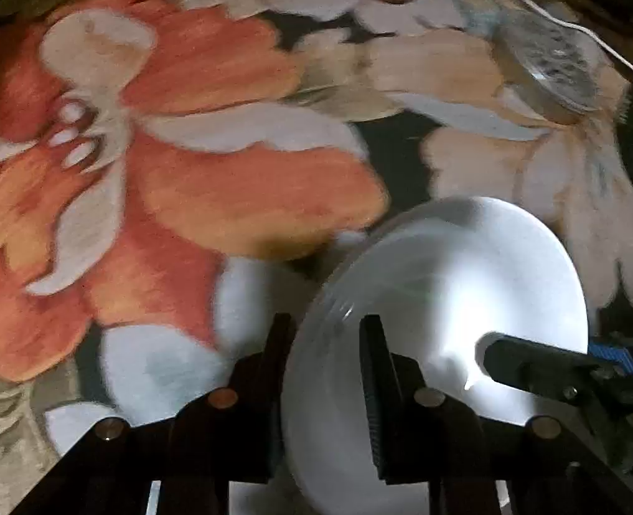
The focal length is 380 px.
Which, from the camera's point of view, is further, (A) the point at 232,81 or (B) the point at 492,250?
(A) the point at 232,81

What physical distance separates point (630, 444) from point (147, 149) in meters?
0.270

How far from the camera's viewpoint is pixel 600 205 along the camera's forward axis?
1.004 feet

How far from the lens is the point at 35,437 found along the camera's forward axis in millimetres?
165

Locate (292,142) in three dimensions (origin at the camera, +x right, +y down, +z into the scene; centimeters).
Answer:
(-1.6, -7.6, 24.6)

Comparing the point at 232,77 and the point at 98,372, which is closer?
the point at 98,372

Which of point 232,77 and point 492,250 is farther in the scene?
point 232,77

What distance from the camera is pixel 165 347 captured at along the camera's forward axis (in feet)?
0.654

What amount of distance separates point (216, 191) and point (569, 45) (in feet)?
1.350

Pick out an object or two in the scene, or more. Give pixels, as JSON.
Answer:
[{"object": "patterned glass dish", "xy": [549, 73]}]

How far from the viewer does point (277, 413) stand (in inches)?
3.31

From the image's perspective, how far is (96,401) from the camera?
0.597ft

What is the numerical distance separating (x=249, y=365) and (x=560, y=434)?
75mm

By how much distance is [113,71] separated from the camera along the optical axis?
8.99 inches

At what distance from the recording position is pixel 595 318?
0.889 feet

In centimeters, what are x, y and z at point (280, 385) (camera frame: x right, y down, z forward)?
(-0.9, 3.1, 8.8)

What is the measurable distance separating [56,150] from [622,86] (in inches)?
26.82

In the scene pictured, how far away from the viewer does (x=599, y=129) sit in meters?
0.340
